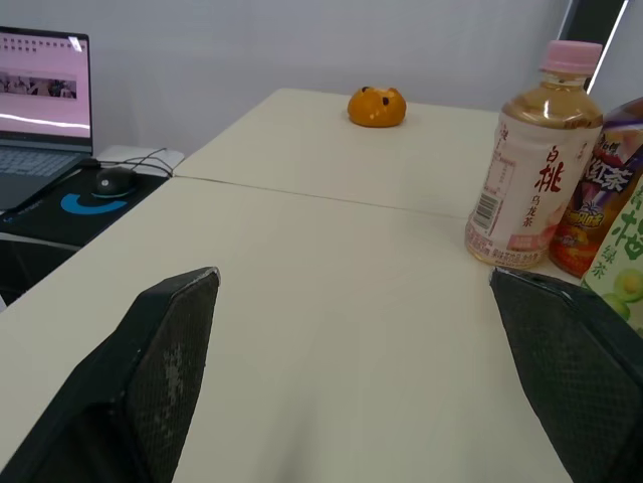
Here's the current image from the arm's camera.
In real life, the pink-cap bottle is about 6.0 inches long.
The real width of the pink-cap bottle is roughly 2.4 inches.
Seen from the camera, the pink-cap bottle lies at a depth of 10.1 inches.
